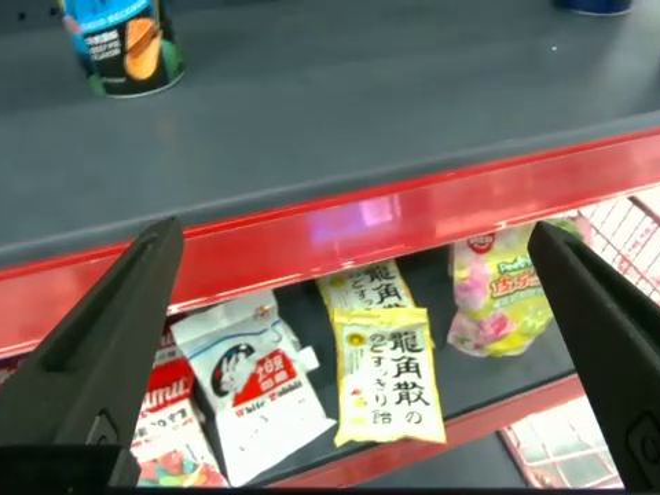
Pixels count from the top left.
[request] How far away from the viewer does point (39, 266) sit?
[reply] 7.9 inches
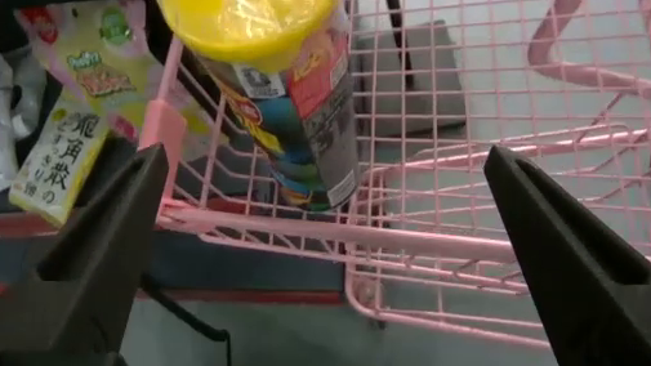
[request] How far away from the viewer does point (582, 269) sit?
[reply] 3.4 inches
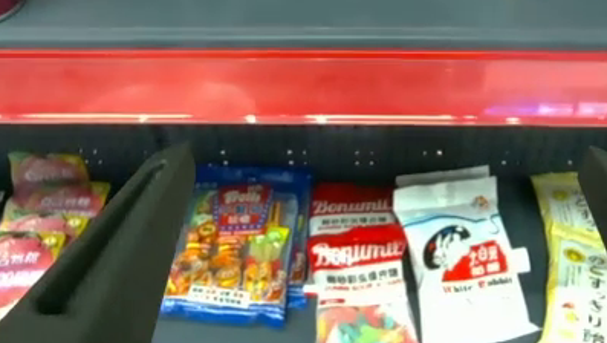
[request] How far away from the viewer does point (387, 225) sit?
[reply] 24.8 inches
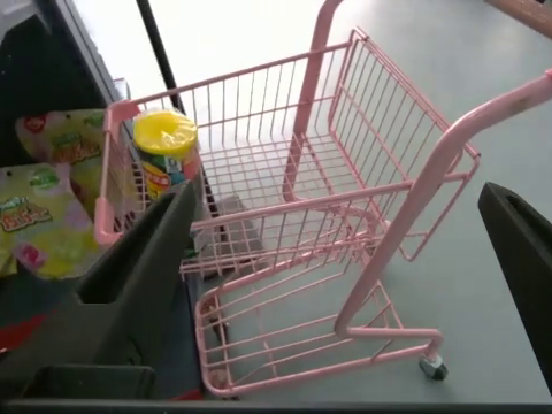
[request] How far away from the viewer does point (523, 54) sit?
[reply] 83.3 inches
